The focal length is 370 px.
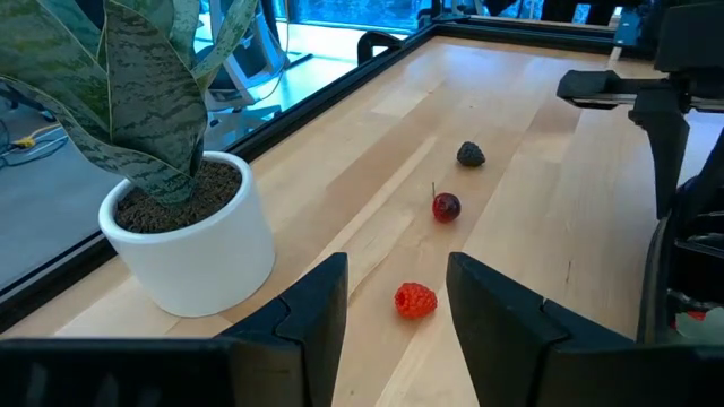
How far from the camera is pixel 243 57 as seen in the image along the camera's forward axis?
5.022 ft

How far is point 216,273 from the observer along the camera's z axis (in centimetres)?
22.7

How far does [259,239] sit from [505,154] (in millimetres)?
260

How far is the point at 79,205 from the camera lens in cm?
164.8

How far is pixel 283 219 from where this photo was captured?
1.025 feet

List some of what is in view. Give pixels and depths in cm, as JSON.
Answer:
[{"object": "blackberry", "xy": [472, 155], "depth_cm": 35.4}, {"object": "cherry", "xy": [447, 206], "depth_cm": 29.6}, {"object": "raspberry", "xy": [415, 299], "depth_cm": 23.0}, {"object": "white pot", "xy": [194, 242], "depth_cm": 20.6}]

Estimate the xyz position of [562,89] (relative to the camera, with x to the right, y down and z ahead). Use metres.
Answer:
(0.151, -0.090, 0.278)

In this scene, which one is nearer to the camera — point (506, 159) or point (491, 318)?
point (491, 318)

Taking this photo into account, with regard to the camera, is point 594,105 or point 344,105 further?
point 344,105

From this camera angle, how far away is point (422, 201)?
1.060 ft

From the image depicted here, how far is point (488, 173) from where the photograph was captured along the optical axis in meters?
0.350

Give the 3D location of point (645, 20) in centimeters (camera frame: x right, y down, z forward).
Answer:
(43.2, -28.8, 55.9)

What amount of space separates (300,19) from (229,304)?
3.806m

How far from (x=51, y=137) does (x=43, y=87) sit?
2679 mm

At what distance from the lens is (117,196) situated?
0.231 m

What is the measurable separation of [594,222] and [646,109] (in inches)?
3.68

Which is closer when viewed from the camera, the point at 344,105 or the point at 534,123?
the point at 534,123

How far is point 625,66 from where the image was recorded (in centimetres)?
53.6
